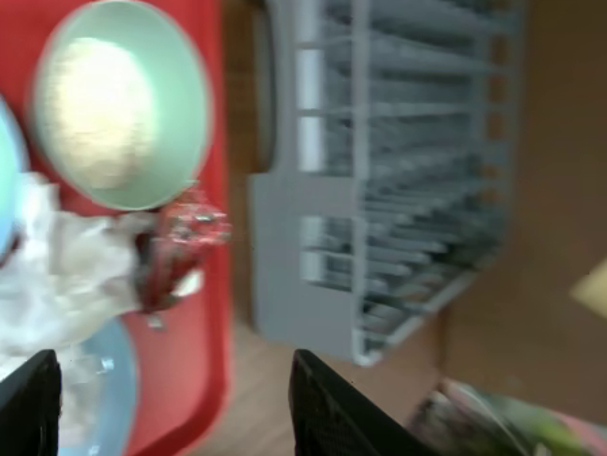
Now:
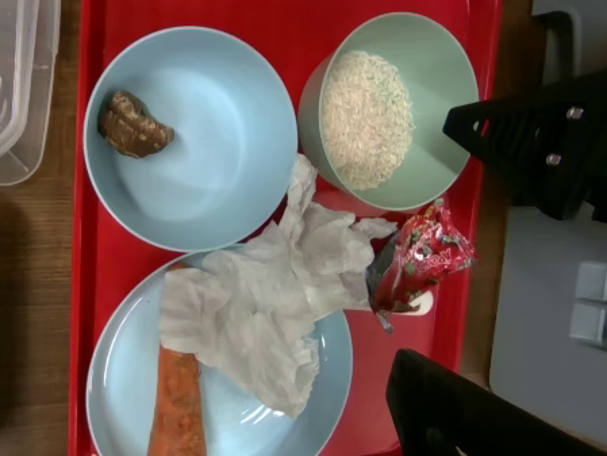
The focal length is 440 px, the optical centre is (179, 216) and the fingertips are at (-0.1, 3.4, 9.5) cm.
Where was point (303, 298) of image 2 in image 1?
[66, 322]
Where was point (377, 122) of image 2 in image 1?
[120, 114]
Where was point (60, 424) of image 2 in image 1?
out of view
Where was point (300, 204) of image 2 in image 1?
[42, 227]
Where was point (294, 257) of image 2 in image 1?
[47, 284]
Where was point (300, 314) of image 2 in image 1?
[65, 344]
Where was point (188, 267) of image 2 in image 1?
out of view
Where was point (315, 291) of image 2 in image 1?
[79, 311]
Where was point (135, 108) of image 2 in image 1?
out of view
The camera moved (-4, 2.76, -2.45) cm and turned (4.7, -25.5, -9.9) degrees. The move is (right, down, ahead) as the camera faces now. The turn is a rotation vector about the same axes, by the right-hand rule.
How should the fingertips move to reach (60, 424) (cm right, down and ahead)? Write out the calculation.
Same point in image 1: out of view, so can't triangulate
Estimated depth ≈ 28.2 cm
Right of the camera = (x − centre x) × depth / focal length = (60 − 179) × 28.2 / 440 = -7.6 cm
Down from the camera = (y − centre y) × depth / focal length = (424 − 216) × 28.2 / 440 = 13.3 cm
Offset = (right, down, depth) − fingertips = (-7.6, 13.3, 28.2) − (-0.1, 3.4, 9.5) = (-7.5, 9.9, 18.7) cm
Is that point where the fingertips would close? no
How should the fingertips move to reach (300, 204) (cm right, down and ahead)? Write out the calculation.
Same point in image 1: (42, 227)
Lens distortion: small
Corrected for the turn = (42, 227) rotated by (-4.7, 25.5, 9.9) degrees = (238, 256)
Shift in x = 238 − 300 = -62 px
Pixels from centre = 238 − 179 = 59 px
Depth = (focal length × move right − pixels from centre × move ahead) / shift = (440 × (-4) − 59 × (-2.45)) / (-62) = (-1760 − (-144.55)) / (-62) = -1615.45 / (-62) = 26.1 cm
Right of the camera = (x − centre x) × depth / focal length = (300 − 179) × 26.1 / 440 = 7.2 cm
Down from the camera = (y − centre y) × depth / focal length = (204 − 216) × 26.1 / 440 = -0.7 cm
Offset = (right, down, depth) − fingertips = (7.2, -0.7, 26.1) − (-0.1, 3.4, 9.5) = (7.3, -4.1, 16.6) cm
Is that point where the fingertips would close? no
